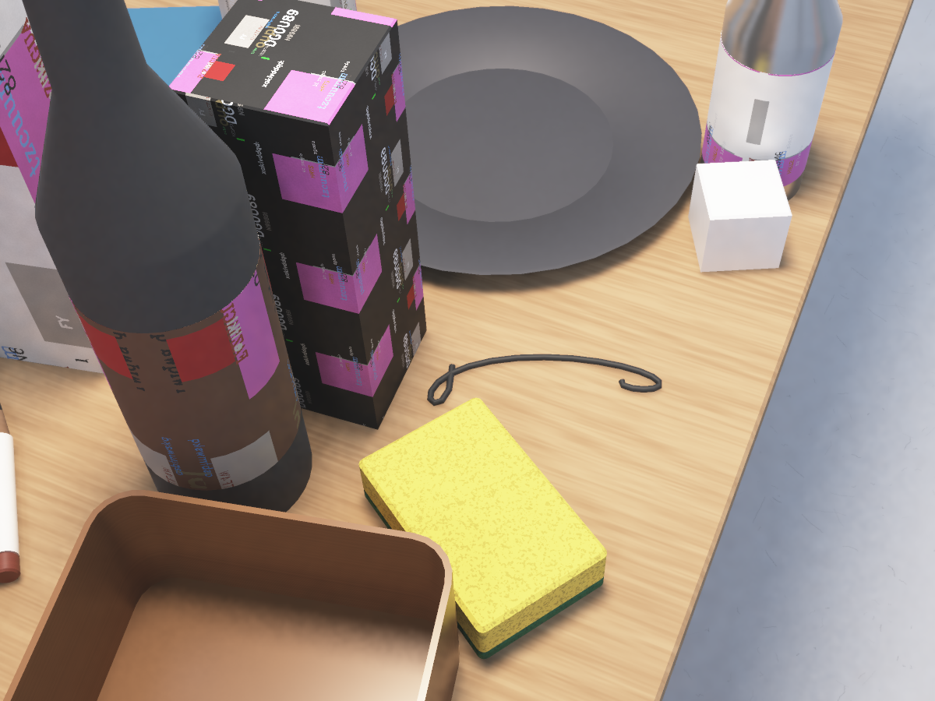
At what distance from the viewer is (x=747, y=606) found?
1190 millimetres

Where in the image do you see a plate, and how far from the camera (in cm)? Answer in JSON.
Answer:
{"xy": [538, 138], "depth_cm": 71.1}

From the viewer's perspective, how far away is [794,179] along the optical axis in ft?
2.18

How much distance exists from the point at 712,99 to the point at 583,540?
275mm

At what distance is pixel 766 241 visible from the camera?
0.62 metres

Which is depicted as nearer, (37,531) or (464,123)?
(37,531)

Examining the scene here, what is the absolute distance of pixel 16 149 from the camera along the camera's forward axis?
19.45 inches

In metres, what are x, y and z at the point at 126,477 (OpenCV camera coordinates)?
(-0.167, 0.063, 0.572)

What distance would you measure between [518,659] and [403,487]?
9.1cm

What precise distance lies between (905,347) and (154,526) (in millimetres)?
1113

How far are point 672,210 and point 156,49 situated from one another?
36.1cm

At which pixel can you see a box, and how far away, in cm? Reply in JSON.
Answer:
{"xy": [323, 188], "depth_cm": 45.8}

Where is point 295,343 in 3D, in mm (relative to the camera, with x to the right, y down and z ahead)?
(-81, -3, 549)

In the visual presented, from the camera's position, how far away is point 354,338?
52.9 centimetres

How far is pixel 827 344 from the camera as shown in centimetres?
139.9

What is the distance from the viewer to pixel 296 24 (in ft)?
1.54

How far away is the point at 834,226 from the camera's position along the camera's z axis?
1.52 meters

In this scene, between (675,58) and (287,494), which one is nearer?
(287,494)

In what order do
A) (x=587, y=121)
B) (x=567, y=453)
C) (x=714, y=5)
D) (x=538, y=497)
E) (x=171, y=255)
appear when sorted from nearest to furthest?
(x=171, y=255)
(x=538, y=497)
(x=567, y=453)
(x=587, y=121)
(x=714, y=5)
